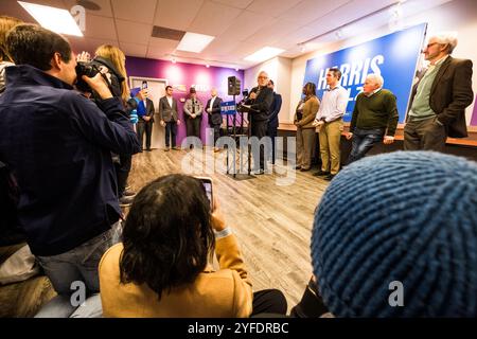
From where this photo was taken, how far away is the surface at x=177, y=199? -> The surface at x=177, y=199 sits about 958 mm away.
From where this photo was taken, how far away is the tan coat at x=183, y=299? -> The tan coat at x=183, y=299 sits about 920 mm away.
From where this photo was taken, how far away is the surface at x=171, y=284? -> The surface at x=171, y=284 sits about 920 mm away.
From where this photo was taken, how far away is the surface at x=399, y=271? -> The surface at x=399, y=271 sits about 592 mm away.
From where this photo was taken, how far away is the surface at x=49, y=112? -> The surface at x=49, y=112 sits about 1173 mm away.
